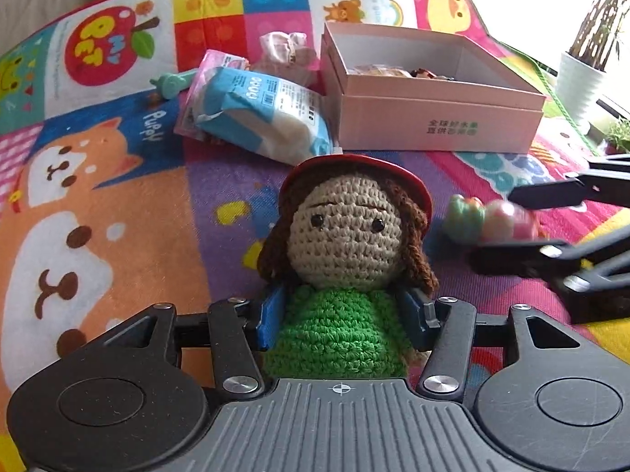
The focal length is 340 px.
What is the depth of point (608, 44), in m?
1.21
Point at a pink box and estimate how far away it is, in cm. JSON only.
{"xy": [492, 109], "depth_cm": 27.3}
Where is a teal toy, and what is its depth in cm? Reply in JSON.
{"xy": [168, 84], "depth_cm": 33.2}
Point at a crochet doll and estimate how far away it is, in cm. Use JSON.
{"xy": [348, 232], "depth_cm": 13.0}
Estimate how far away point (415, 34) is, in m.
0.40
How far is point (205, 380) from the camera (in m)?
0.13
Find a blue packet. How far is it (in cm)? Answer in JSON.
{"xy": [269, 115], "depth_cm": 23.7}
